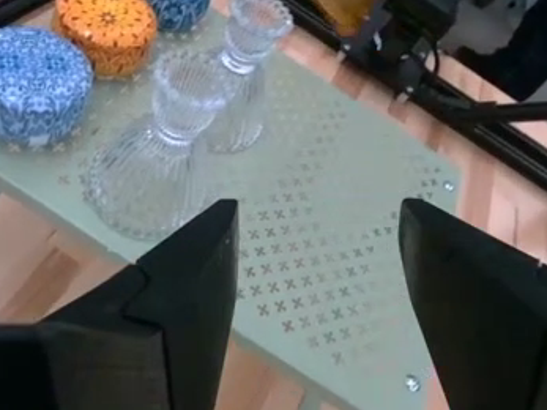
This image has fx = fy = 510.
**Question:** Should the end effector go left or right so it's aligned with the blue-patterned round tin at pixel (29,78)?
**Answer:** left

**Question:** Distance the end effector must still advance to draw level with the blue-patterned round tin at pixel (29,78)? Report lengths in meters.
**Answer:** 0.157 m

